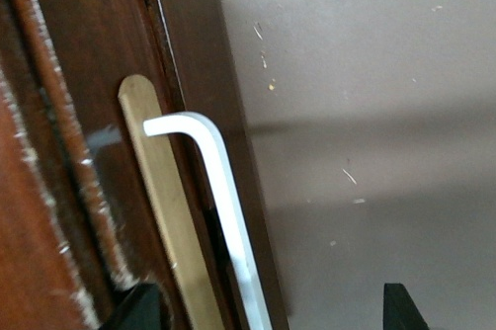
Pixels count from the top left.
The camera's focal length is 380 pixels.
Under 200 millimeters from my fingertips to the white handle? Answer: yes
